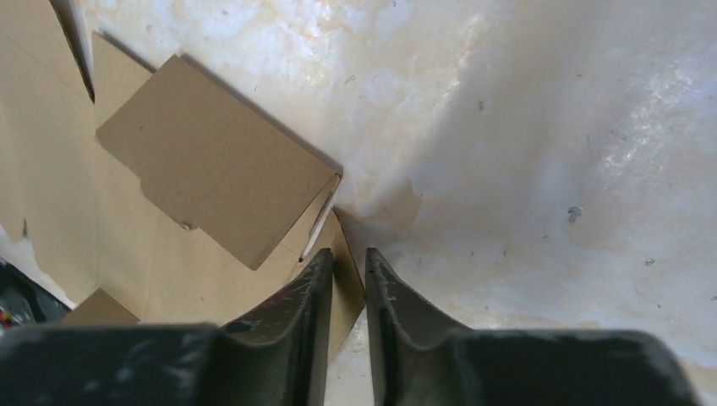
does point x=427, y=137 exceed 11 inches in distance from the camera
No.
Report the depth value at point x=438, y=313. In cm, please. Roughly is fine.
About 8 centimetres from the camera.
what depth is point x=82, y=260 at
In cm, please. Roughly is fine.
Roughly 29 centimetres from the viewpoint.
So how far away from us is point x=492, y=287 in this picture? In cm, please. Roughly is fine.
It's 14 centimetres away.
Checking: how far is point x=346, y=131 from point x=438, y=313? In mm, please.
Straight line: 78 millimetres.
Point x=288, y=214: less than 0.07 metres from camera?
No.
